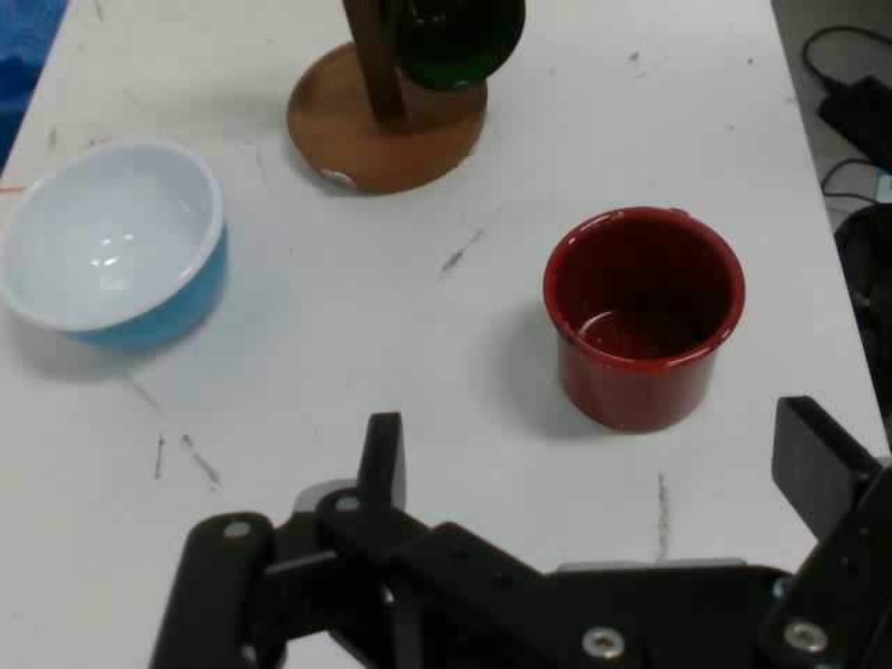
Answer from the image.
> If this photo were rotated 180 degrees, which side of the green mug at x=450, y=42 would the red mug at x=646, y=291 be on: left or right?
Left.
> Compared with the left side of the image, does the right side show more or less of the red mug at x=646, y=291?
More.
